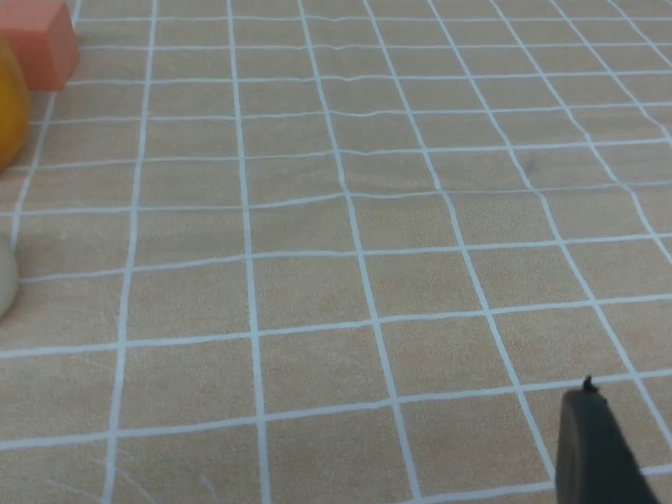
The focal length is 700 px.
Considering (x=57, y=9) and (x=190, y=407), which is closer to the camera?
(x=190, y=407)

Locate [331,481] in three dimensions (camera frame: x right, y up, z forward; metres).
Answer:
(-0.002, -0.076, 0.229)

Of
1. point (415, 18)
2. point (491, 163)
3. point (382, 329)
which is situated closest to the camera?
point (382, 329)

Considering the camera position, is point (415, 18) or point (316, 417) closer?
point (316, 417)

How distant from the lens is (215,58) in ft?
1.43

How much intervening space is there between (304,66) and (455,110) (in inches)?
3.88

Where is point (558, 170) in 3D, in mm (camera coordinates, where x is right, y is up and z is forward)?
(118, 43, 363)

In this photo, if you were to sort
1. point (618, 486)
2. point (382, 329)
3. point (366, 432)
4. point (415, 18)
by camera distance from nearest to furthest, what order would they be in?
1. point (618, 486)
2. point (366, 432)
3. point (382, 329)
4. point (415, 18)

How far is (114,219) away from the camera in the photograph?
32.2 cm

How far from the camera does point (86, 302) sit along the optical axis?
0.28 m

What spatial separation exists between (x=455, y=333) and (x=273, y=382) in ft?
0.25

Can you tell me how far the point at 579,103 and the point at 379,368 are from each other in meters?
0.24

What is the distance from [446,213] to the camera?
1.093ft

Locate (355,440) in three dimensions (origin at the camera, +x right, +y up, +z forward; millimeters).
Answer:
(7, -66, 241)

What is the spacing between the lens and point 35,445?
0.776ft

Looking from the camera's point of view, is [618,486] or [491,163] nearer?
[618,486]

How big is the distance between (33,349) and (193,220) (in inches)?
3.53

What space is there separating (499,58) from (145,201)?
0.830ft

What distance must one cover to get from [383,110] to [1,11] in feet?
0.68

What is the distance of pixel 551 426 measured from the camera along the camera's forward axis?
24.7 cm

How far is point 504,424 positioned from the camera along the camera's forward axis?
0.25 meters

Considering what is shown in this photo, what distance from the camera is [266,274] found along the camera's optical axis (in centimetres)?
29.9

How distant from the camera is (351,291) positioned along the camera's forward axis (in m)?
0.29
